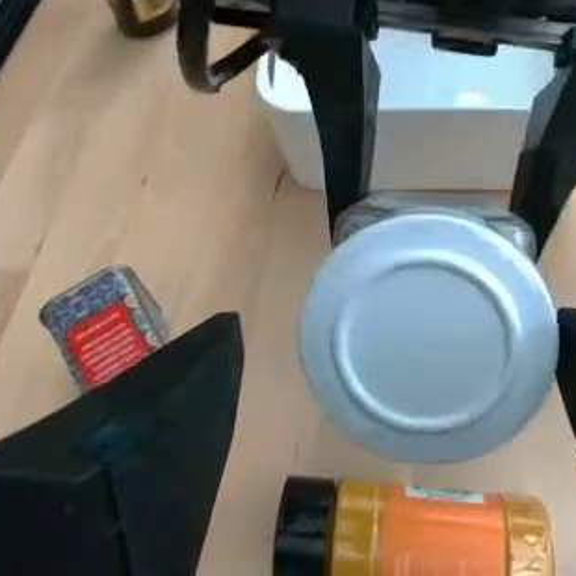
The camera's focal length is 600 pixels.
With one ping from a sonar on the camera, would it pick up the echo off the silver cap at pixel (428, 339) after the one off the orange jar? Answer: no
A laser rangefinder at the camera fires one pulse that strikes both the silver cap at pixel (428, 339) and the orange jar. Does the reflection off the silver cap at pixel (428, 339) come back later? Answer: no
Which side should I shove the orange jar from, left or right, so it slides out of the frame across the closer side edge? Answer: left
